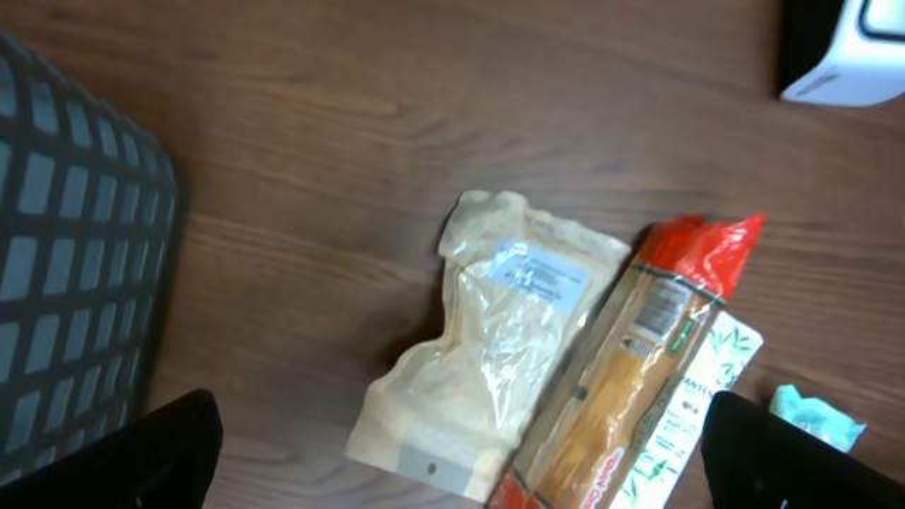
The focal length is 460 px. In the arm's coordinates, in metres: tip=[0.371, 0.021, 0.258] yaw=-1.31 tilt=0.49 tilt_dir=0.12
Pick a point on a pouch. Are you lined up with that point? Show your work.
Pouch: at (502, 332)
Going straight down, the gripper lands at: (426, 307)
Gap right in the image ≈ 0.054 m
Gap up in the image ≈ -0.015 m
Image right, in the arm's axes = (cos(yaw), sin(yaw)) = (cos(-1.31), sin(-1.31)) = (0.258, -0.966)
Image up, in the arm's axes = (-sin(yaw), cos(yaw)) = (0.966, 0.258)
Move = gap right * image right + gap up * image up = 0.054 * (0.258, -0.966) + (-0.015) * (0.966, 0.258) = (-0.001, -0.056) m
Goal = tip + move = (0.371, 0.021) + (-0.001, -0.056) = (0.370, -0.035) m
Length of the move = sqrt((-0.001)^2 + (-0.056)^2) = 0.056 m
Lined up (within 0.02 m)? 0.056 >= 0.02, so no
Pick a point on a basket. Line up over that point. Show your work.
Basket: at (71, 269)
Going straight down, the gripper lands at: (426, 307)
Gap right in the image ≈ -0.171 m
Gap up in the image ≈ 0.028 m
Image right, in the arm's axes = (cos(yaw), sin(yaw)) = (cos(-1.31), sin(-1.31)) = (0.258, -0.966)
Image up, in the arm's axes = (-sin(yaw), cos(yaw)) = (0.966, 0.258)
Move = gap right * image right + gap up * image up = -0.171 * (0.258, -0.966) + 0.028 * (0.966, 0.258) = (-0.017, 0.172) m
Goal = tip + move = (0.371, 0.021) + (-0.017, 0.172) = (0.354, 0.193) m
Length of the move = sqrt((-0.017)^2 + 0.172^2) = 0.173 m
Lined up before moving (within 0.02 m)? 0.173 >= 0.02, so no
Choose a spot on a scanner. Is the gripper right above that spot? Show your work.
Scanner: at (863, 64)
Going straight down, the gripper lands at: (426, 307)
Gap right in the image ≈ 0.308 m
Gap up in the image ≈ 0.181 m
Image right, in the arm's axes = (cos(yaw), sin(yaw)) = (cos(-1.31), sin(-1.31)) = (0.258, -0.966)
Image up, in the arm's axes = (-sin(yaw), cos(yaw)) = (0.966, 0.258)
Move = gap right * image right + gap up * image up = 0.308 * (0.258, -0.966) + 0.181 * (0.966, 0.258) = (0.254, -0.251) m
Goal = tip + move = (0.371, 0.021) + (0.254, -0.251) = (0.625, -0.230) m
Length of the move = sqrt(0.254^2 + (-0.251)^2) = 0.357 m
Lined up (within 0.02 m)? 0.357 >= 0.02, so no
